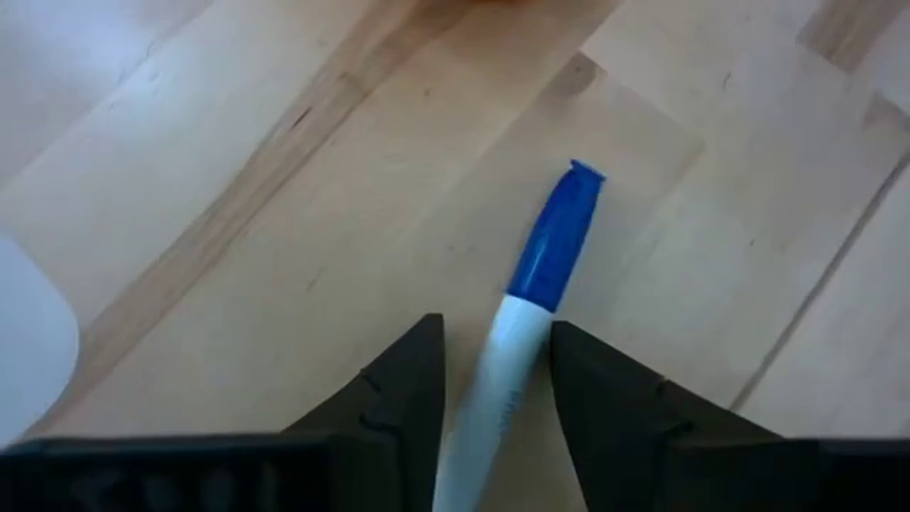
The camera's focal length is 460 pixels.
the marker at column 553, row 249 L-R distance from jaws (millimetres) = right 10
